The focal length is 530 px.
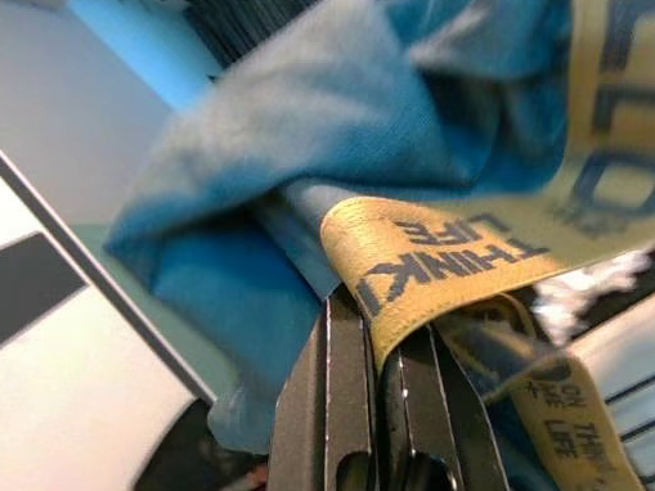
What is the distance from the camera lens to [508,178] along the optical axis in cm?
12.5

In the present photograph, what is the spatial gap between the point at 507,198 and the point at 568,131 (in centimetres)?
2.2

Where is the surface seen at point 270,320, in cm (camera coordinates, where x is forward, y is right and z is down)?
(12.6, -1.4, 1.8)

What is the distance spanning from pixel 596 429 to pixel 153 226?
11.1 centimetres

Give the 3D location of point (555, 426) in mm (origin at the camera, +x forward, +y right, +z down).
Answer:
(116, 50, 40)

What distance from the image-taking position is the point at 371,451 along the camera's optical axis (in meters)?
0.069

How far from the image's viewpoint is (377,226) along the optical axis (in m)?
0.097

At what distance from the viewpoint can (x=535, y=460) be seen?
0.120 m

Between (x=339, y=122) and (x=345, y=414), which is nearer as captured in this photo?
(x=345, y=414)

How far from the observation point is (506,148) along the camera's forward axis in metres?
0.126

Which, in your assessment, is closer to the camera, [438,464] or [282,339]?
[438,464]

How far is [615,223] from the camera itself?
0.118 m

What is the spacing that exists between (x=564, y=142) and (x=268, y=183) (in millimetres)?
72

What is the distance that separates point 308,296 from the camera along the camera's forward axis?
0.127 m

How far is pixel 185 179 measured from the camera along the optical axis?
0.125 meters

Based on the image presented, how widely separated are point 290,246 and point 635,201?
0.264 ft

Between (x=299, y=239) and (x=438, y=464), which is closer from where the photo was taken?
(x=438, y=464)
